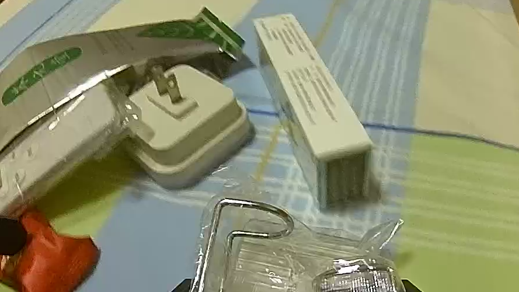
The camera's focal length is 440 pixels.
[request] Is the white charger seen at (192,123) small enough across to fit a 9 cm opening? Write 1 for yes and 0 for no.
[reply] 1
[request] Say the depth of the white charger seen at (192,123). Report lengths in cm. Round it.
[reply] 21 cm.
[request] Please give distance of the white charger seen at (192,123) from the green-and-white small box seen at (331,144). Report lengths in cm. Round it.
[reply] Close to 7 cm.
